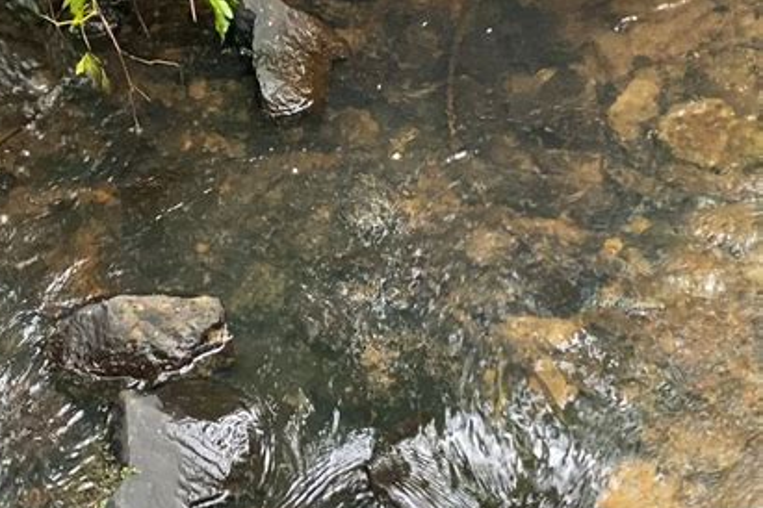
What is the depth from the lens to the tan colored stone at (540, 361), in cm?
278.5
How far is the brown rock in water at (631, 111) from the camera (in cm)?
334.8
